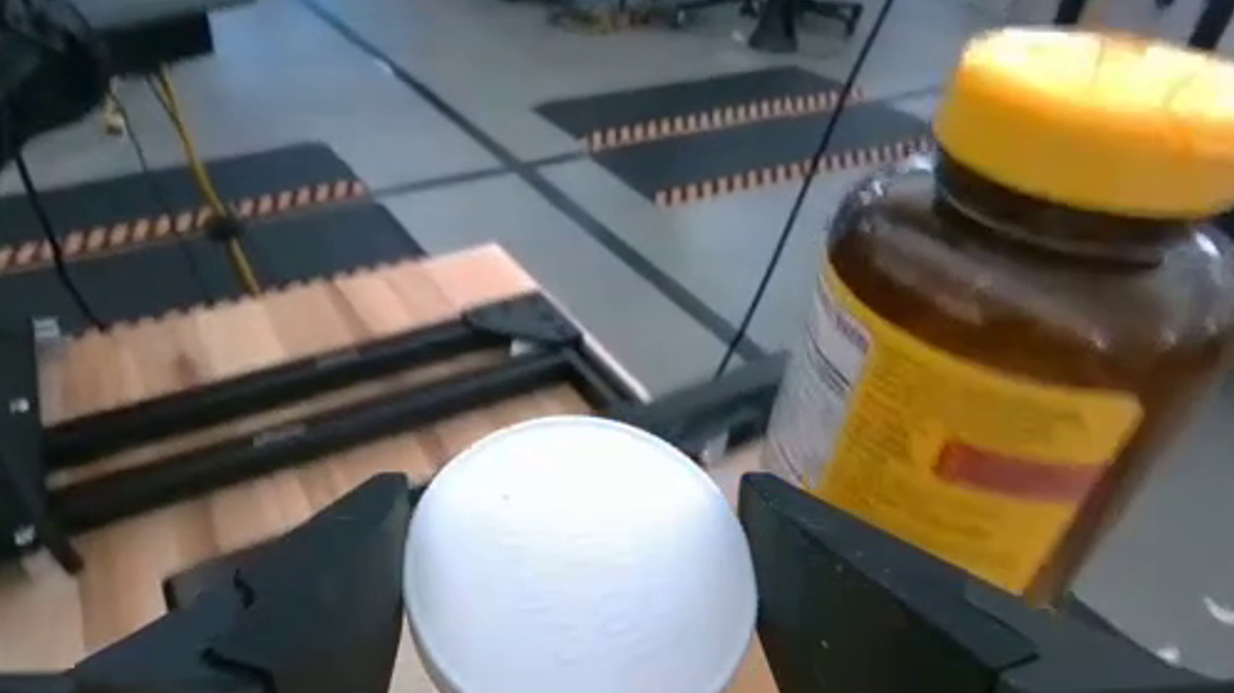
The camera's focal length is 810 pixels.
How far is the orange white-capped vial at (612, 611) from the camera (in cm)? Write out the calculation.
Actual size ≈ 4.3 cm
Endpoints: (405, 611), (756, 611)
Apparent size = 756 − 405 = 351 px
Distance = focal length × actual size / apparent size = 810 × 4.3 / 351 = 9.9 cm
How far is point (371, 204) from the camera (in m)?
2.669
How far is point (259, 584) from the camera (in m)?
0.072
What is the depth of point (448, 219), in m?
2.602
